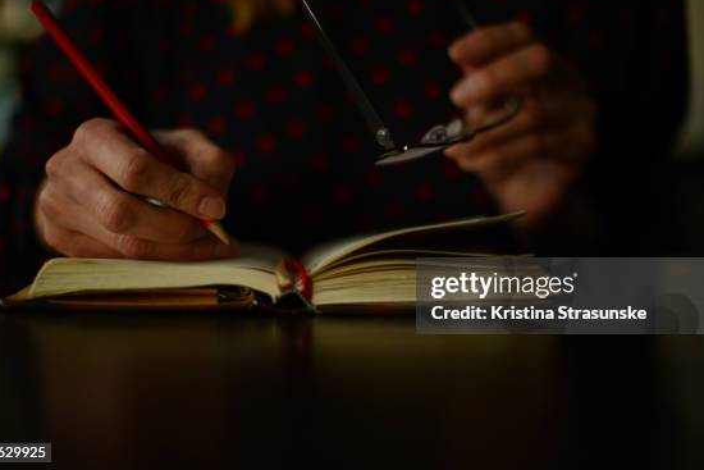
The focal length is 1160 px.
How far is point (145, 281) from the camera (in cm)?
55.8
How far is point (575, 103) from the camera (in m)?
0.77
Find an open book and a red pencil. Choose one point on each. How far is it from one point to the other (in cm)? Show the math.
Open book: pixel (266, 274), depth ~ 55.6 cm
Red pencil: pixel (108, 92), depth ~ 57.0 cm
Difference across the image ~ 11.8 cm
Depth difference = 57.0 - 55.6 = 1.4 cm
Distance = sqrt(difference across the image**2 + depth difference**2) = sqrt(11.8**2 + 1.4**2) = 11.9 cm
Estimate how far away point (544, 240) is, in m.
0.81
